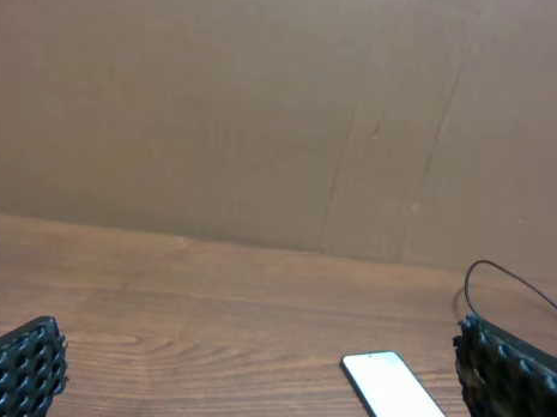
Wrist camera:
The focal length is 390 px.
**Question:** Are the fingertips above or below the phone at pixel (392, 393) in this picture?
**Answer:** above

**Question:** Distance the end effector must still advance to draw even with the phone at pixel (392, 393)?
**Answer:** approx. 20.5 cm

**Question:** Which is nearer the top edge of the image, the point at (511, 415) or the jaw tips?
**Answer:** the jaw tips

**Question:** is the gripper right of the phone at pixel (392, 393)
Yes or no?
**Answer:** no

